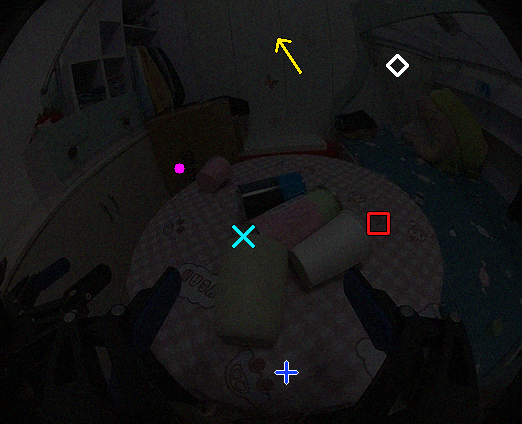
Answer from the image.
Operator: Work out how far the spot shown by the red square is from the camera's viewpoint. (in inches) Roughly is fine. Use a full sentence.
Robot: The depth at the spot shown by the red square is 12 inches.
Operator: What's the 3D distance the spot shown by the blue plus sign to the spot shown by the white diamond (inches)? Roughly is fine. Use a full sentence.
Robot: The distance of the spot shown by the blue plus sign from the spot shown by the white diamond is about 82 inches.
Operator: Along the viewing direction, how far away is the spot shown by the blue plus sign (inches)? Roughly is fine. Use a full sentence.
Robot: The range from the camera to the spot shown by the blue plus sign is 6 inches.
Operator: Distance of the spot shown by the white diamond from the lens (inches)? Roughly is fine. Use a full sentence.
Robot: From the viewpoint of this photo, the spot shown by the white diamond is 43 inches away.
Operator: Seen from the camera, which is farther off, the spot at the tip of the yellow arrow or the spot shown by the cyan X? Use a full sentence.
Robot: As for the spot at the tip of the yellow arrow and the spot shown by the cyan X, the farther away is the spot at the tip of the yellow arrow.
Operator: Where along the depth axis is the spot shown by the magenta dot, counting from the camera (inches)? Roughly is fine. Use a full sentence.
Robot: Seen from the camera, the spot shown by the magenta dot lies at a depth of 44 inches.
